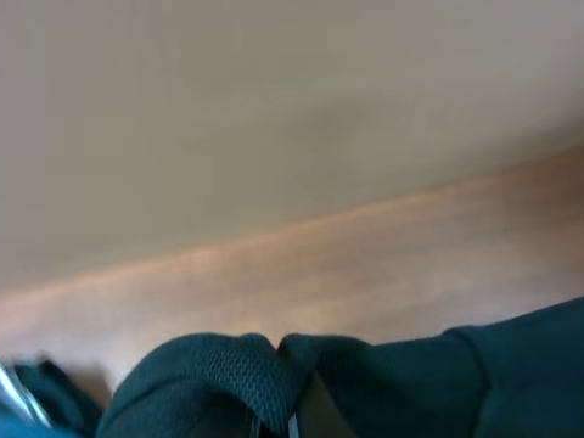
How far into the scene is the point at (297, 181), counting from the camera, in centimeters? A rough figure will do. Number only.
55
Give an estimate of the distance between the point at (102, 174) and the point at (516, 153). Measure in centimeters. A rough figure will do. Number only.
64
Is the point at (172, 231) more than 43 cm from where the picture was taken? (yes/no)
yes
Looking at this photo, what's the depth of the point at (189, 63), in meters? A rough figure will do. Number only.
0.35
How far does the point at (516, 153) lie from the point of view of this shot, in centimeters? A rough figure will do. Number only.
67
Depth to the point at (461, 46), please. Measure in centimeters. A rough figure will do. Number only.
43
